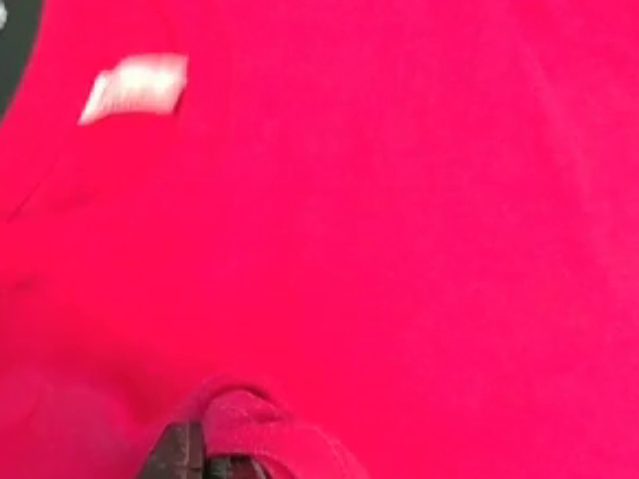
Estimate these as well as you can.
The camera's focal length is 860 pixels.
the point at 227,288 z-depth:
31.8 cm
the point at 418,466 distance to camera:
31.0 cm
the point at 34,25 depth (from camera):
35.5 cm
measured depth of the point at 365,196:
34.8 cm
